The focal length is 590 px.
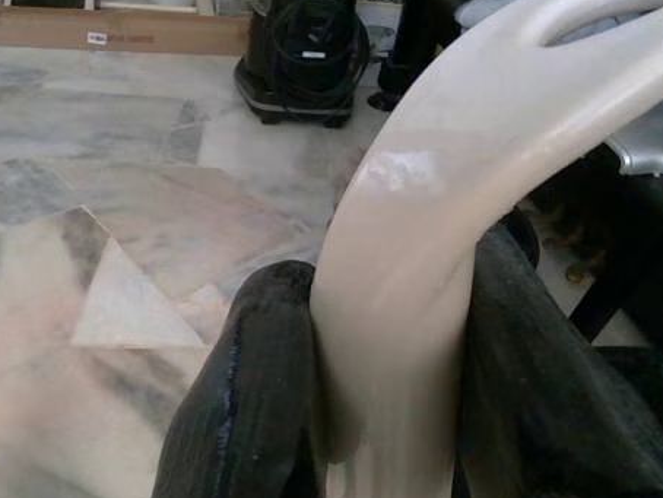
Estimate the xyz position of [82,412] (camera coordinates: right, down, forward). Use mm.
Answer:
(-348, 229, 802)

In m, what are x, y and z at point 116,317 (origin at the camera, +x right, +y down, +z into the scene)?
(-0.344, 0.110, 0.922)

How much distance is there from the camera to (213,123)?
1.380 meters

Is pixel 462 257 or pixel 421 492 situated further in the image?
pixel 421 492

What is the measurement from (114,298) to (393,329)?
3.135ft

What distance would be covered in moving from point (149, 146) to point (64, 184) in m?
0.213

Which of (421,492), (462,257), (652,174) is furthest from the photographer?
(652,174)

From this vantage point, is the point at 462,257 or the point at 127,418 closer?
the point at 462,257

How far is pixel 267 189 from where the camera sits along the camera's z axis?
4.032ft

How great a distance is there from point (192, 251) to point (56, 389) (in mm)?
339

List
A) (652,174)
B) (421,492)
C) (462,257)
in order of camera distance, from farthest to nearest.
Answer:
(652,174)
(421,492)
(462,257)

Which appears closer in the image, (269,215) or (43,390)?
(43,390)

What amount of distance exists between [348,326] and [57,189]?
118.2cm

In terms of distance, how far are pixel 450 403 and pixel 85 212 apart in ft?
3.664

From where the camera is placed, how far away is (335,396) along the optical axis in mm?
77

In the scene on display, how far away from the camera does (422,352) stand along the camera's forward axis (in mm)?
69

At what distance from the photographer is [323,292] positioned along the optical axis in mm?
72

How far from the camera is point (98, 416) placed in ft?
2.629

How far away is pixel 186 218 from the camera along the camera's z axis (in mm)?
1121

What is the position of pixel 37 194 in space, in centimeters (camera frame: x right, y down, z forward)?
(-56.4, -10.4, 109.6)

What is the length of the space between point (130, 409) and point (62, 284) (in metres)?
0.271

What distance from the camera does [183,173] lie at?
4.010 ft

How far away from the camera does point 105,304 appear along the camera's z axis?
3.069 ft
